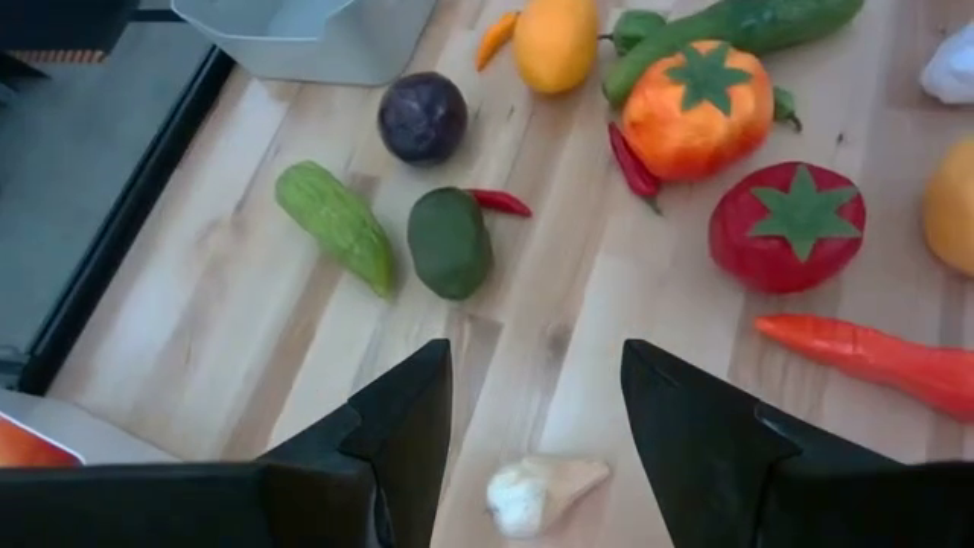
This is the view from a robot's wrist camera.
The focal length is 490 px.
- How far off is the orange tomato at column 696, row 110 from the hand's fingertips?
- 216mm
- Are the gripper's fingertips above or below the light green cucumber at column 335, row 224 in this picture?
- below
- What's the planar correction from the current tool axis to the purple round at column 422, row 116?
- left 59mm, up 45mm
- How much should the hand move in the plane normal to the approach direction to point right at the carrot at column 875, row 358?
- right 171mm, down 59mm
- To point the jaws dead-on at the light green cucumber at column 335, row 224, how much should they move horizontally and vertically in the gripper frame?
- left 115mm, down 23mm
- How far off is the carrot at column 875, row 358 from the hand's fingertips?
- 211mm
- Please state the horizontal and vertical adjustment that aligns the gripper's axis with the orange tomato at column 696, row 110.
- right 100mm, up 51mm
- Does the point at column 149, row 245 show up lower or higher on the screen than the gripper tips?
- higher
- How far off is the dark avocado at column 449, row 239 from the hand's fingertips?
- 198mm
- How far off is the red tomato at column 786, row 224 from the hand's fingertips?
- 178mm
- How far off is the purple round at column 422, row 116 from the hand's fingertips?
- 268mm
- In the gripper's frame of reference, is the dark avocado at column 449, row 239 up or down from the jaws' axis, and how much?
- down 25mm
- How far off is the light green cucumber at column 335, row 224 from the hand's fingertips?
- 254mm
